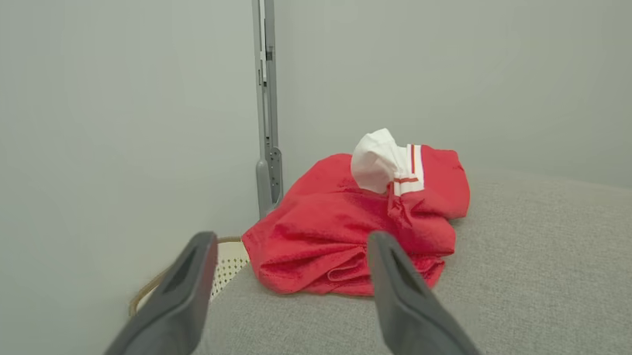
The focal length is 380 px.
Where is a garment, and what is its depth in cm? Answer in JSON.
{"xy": [353, 223], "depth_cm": 34.4}
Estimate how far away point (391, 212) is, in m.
0.32
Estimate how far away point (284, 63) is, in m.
0.95
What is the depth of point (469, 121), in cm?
80.7
